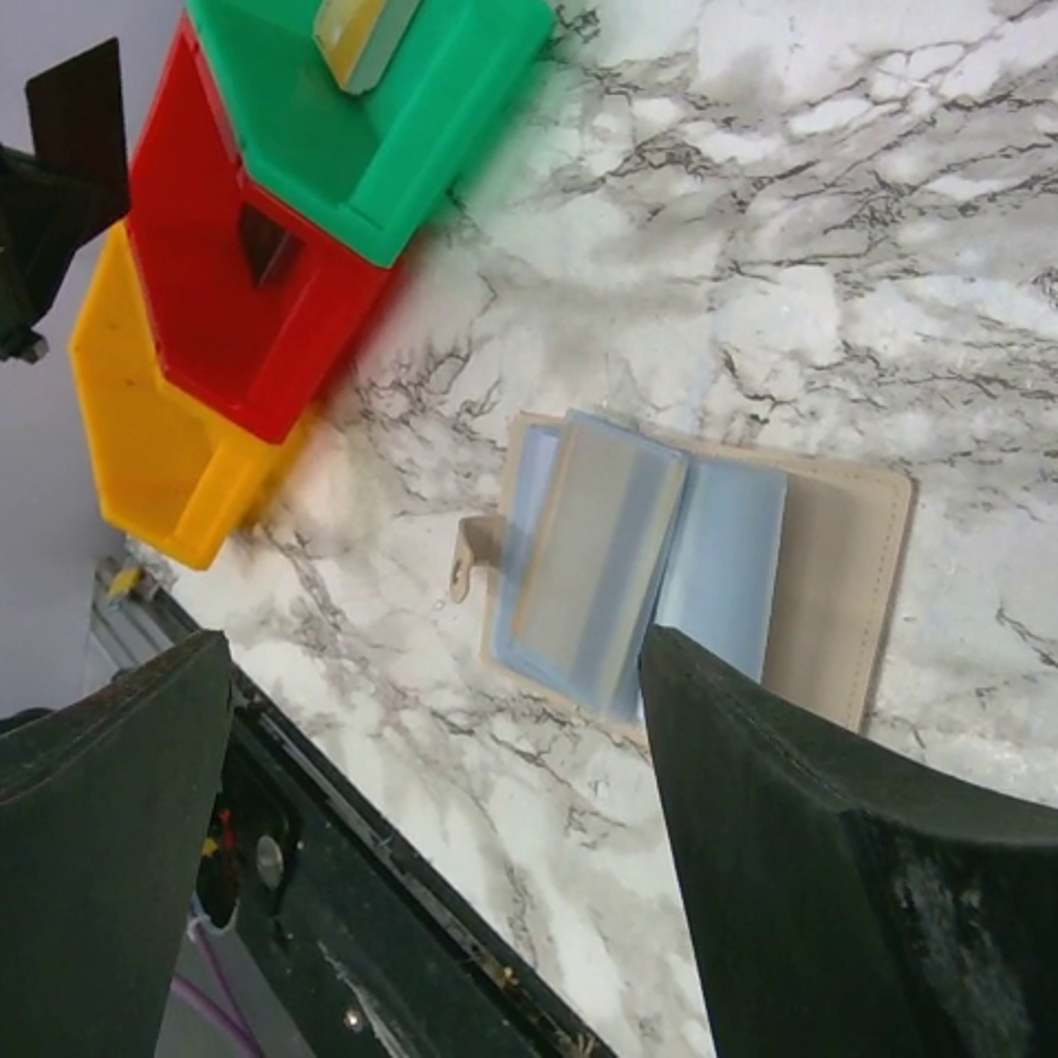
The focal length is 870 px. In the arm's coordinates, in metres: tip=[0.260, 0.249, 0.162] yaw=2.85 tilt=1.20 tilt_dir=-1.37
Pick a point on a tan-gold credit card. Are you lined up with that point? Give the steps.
Tan-gold credit card: pixel (358, 31)
Spot straight below the gripper: (852, 630)
Error right in the picture ≈ -0.208 m
Error up in the picture ≈ 0.280 m
Picture right, in the arm's axes = (cos(yaw), sin(yaw)) = (cos(2.85), sin(2.85)) = (-0.958, 0.287)
Picture up, in the arm's axes = (-sin(yaw), cos(yaw)) = (-0.287, -0.958)
Move = error right · picture right + error up · picture up = -0.208 · (-0.958, 0.287) + 0.280 · (-0.287, -0.958) = (0.119, -0.328) m
Goal = tip + move = (0.260, 0.249) + (0.119, -0.328) = (0.379, -0.079) m
Distance to move = √(0.119² + (-0.328)²) = 0.349 m
Lined up (within 0.02 m)? 0.349 ≥ 0.02, so no
